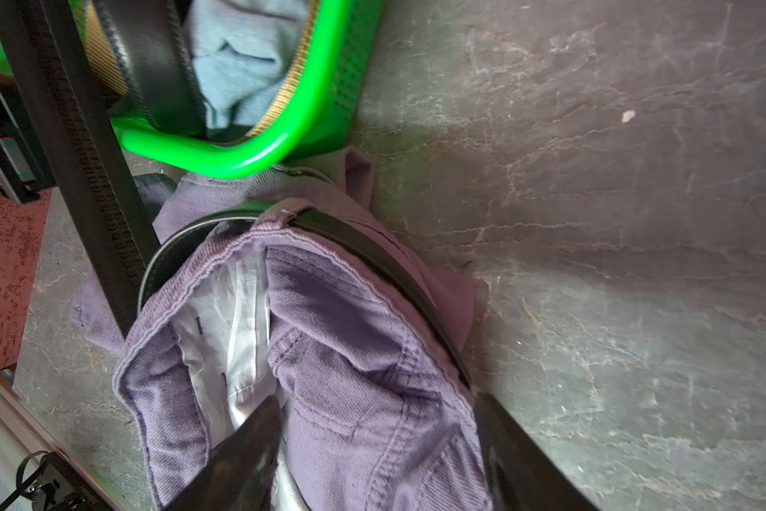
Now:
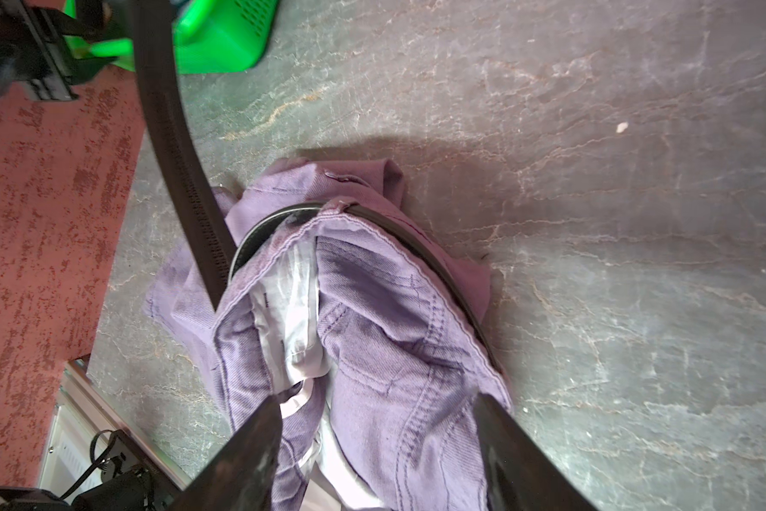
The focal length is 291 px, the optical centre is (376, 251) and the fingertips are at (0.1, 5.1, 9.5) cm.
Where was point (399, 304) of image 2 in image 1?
[367, 324]
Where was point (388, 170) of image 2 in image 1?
[351, 161]
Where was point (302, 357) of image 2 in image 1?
[249, 393]
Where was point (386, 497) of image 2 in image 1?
out of view
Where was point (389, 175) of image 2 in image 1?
[355, 166]
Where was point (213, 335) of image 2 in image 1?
[118, 384]
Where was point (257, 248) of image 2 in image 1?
[177, 267]
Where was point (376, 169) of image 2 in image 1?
[336, 161]
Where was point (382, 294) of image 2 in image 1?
[347, 312]
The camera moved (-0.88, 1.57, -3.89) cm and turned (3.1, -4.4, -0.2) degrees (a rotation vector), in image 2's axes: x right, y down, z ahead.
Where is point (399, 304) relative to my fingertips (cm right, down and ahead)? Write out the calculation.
Match in image 1: (367, 324)
Lens distortion: small
With the camera's turn undone = (367, 324) rotated by (-3.1, 4.4, 0.2) degrees = (389, 341)
Parallax in y = 341 - 304 = 37 px
Pixels from centre = 341 - 251 = 90 px
Depth = (focal length * move down - pixels from centre * move ahead) / parallax = (291 * 1.57 - 90 * (-3.89)) / 37 = (456.87 - (-350.1)) / 37 = 806.97 / 37 = 21.8 cm
Right of the camera: about 1.7 cm
Down from the camera: about 3.7 cm
From the fingertips = (right, down, depth) - fingertips = (1.7, 3.7, 21.8) - (0.1, 5.1, 9.5) = (1.6, -1.4, 12.3) cm
Between the fingers? no
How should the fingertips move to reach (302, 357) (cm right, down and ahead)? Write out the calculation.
Match in image 1: (249, 393)
Lens distortion: small
With the camera's turn undone = (249, 393) rotated by (-3.1, 4.4, 0.2) degrees = (271, 408)
Parallax in y = 408 - 357 = 51 px
Pixels from centre = 408 - 251 = 157 px
Depth = (focal length * move down - pixels from centre * move ahead) / parallax = (291 * 1.57 - 157 * (-3.89)) / 51 = (456.87 - (-610.73)) / 51 = 1067.6 / 51 = 20.9 cm
Right of the camera: about -5.4 cm
Down from the camera: about 7.1 cm
From the fingertips = (right, down, depth) - fingertips = (-5.4, 7.1, 20.9) - (0.1, 5.1, 9.5) = (-5.5, 2.0, 11.4) cm
Between the fingers? no
